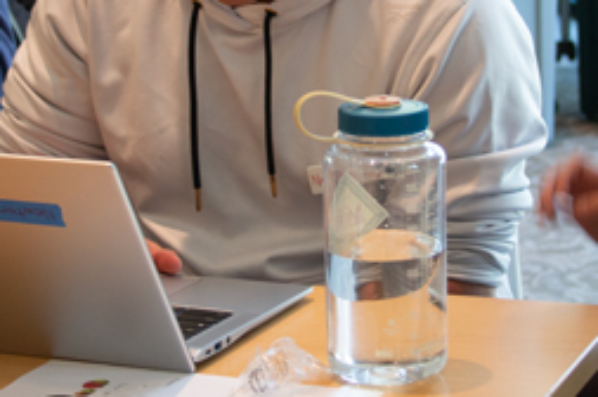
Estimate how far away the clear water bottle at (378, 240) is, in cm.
110.2
